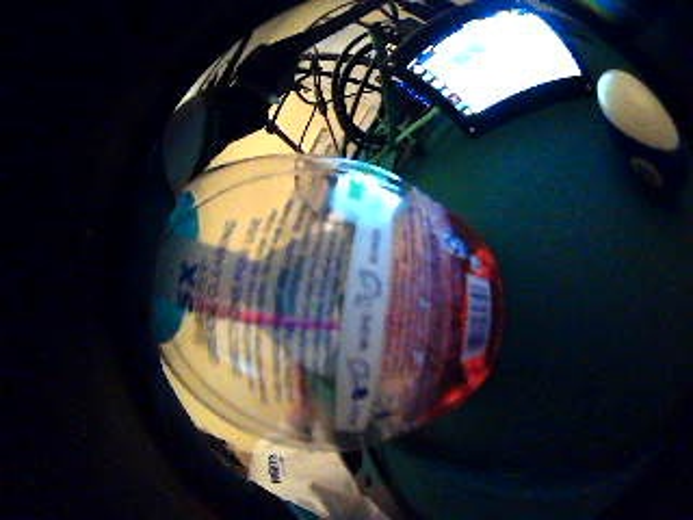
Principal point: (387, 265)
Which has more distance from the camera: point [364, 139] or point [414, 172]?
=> Point [414, 172] is farther.
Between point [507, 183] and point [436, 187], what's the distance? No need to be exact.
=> Around 8 centimetres.
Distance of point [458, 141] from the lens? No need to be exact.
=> Maybe 13 centimetres.
